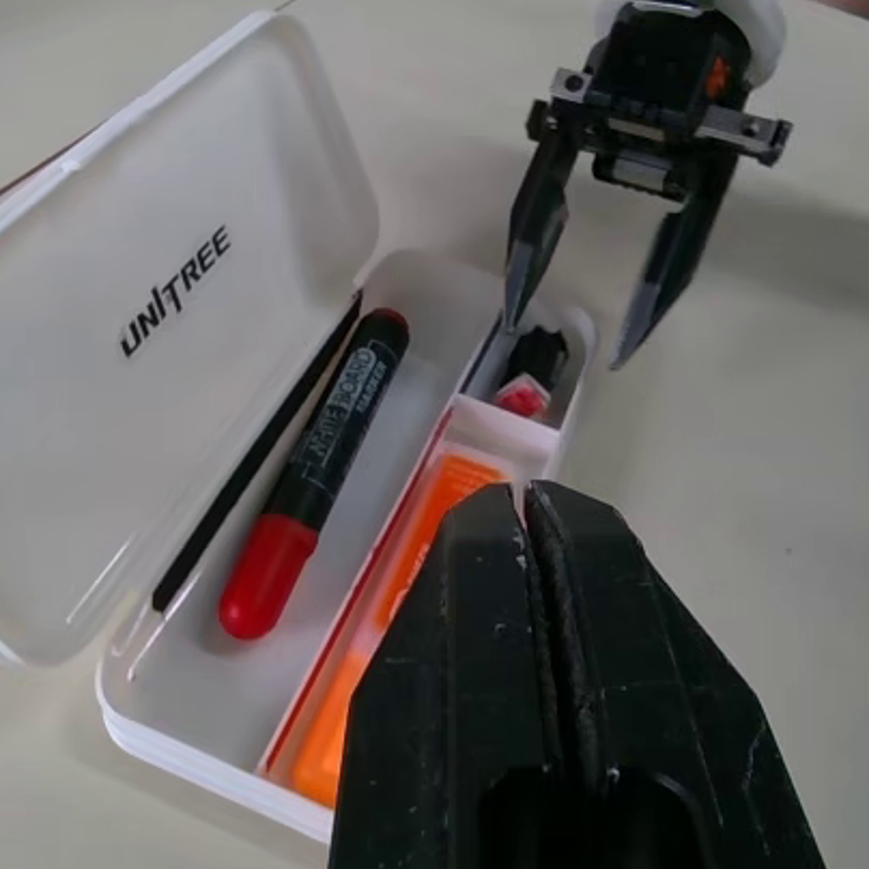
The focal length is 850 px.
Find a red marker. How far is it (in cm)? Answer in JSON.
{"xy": [282, 540], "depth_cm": 23.4}
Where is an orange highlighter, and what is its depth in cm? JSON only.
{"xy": [454, 476], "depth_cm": 25.9}
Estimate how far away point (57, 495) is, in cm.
19.6
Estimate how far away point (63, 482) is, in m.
0.198
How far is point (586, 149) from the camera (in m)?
0.295
